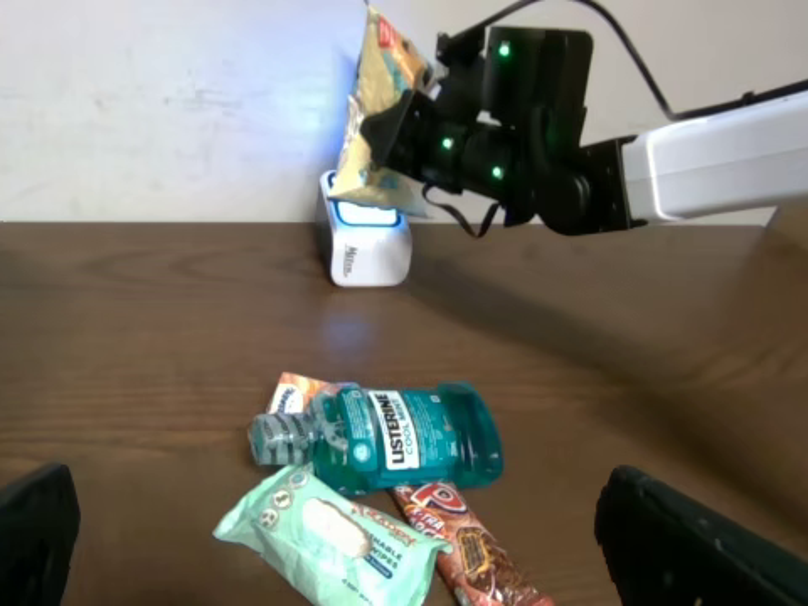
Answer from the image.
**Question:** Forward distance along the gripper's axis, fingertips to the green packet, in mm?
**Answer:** 143 mm

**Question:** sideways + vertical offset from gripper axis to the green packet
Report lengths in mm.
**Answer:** right 10 mm, down 192 mm

